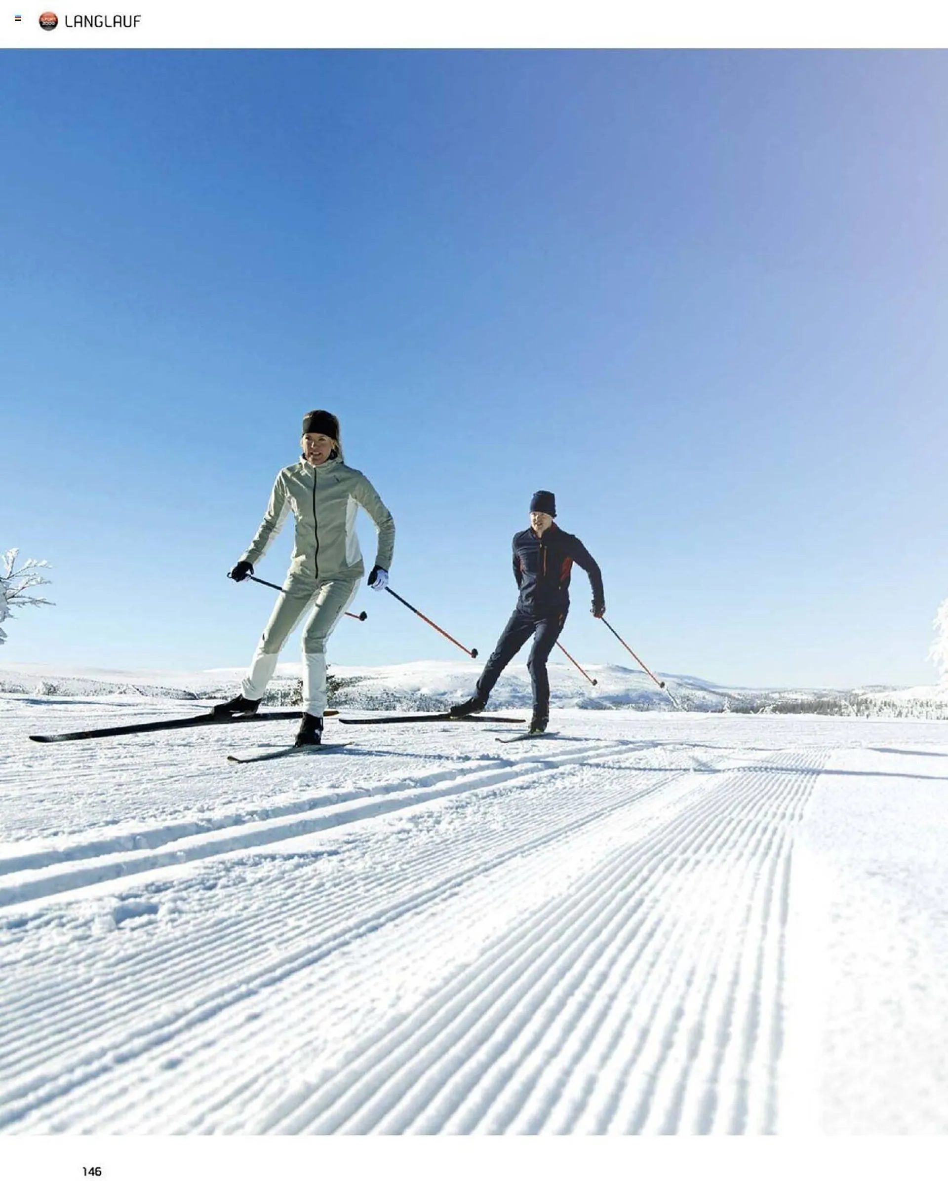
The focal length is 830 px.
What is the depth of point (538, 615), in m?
5.363
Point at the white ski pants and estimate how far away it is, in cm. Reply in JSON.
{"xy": [312, 638], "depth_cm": 392.2}
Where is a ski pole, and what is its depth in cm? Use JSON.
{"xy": [284, 592], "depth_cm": 409.4}
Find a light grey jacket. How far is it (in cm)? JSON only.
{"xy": [324, 520], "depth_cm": 408.2}
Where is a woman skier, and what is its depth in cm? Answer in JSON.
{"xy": [313, 566], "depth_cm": 407.5}
